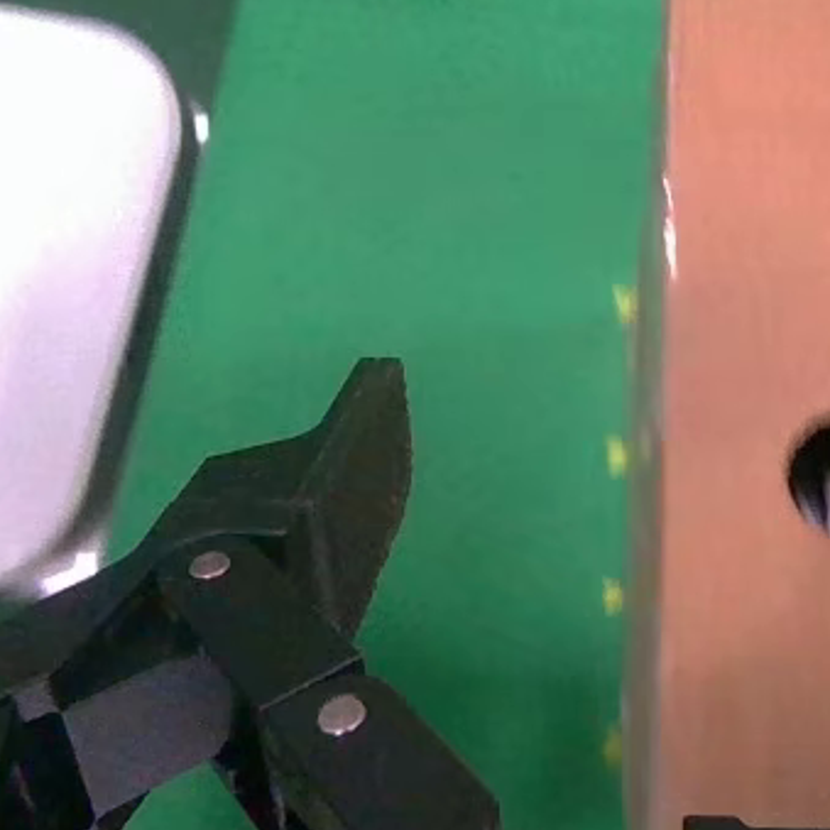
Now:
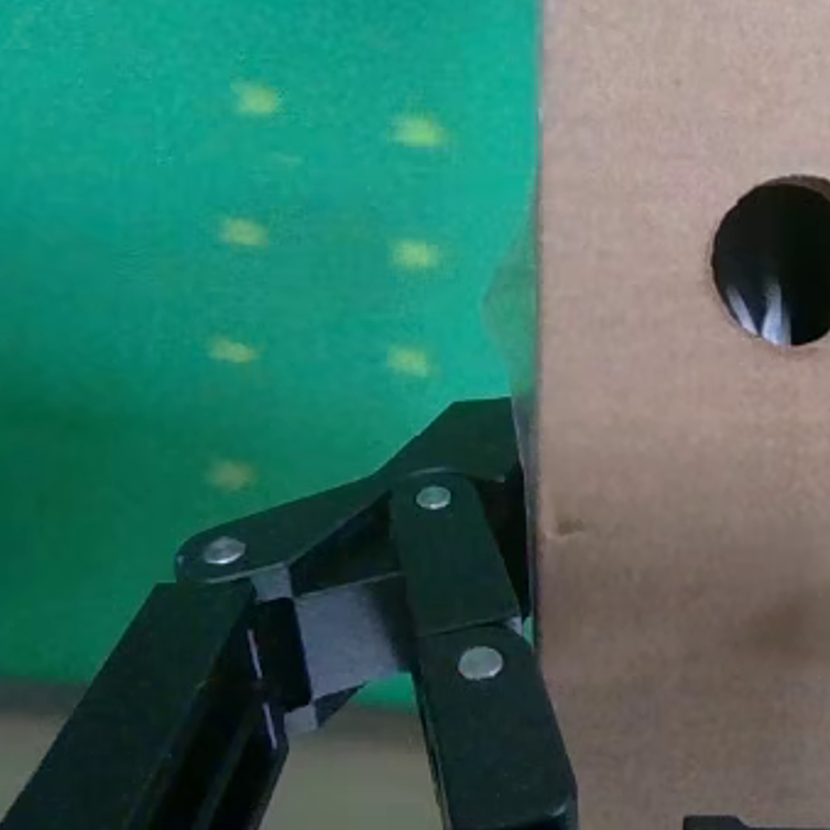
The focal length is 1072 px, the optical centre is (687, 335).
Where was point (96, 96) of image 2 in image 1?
[455, 299]
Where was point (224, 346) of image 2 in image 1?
[599, 573]
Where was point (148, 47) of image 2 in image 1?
[505, 242]
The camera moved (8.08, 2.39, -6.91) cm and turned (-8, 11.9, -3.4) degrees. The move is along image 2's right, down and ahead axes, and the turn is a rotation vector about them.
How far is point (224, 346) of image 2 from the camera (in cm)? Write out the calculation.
In image 1: (599, 573)
Lens distortion: small
Without the rotation = (599, 573) rotated by (8, -11.9, 3.4) degrees = (362, 413)
Parallax in x = 362 - 224 = 138 px
Pixels from centre = 362 - 687 = -325 px
Depth = (focal length * move right - pixels from centre * move ahead) / parallax = (1072 * 8.08 - (-325) * (-6.91)) / 138 = (8661.76 - 2245.75) / 138 = 6416.01 / 138 = 46.5 cm
